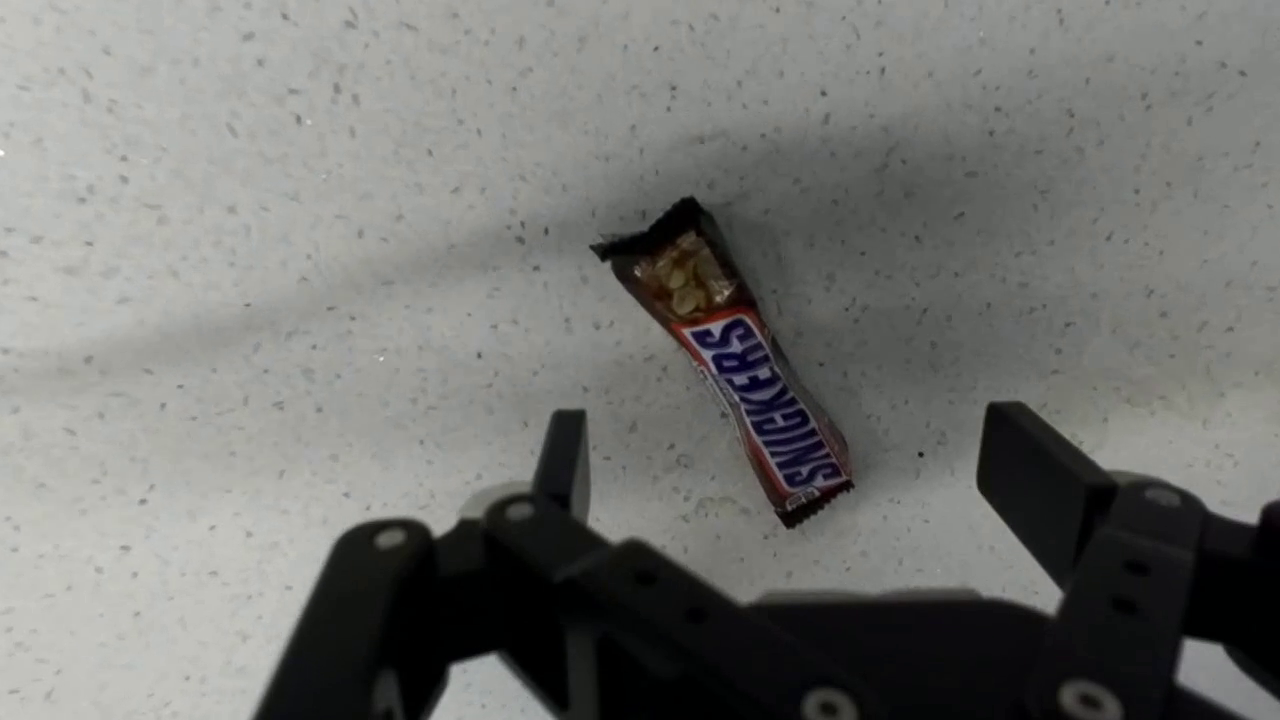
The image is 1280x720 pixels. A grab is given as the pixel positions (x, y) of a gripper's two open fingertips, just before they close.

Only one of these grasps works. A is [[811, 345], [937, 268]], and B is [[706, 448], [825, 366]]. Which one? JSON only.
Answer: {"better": "B", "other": "misses"}

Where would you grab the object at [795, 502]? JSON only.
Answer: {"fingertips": [[676, 397], [798, 320]]}

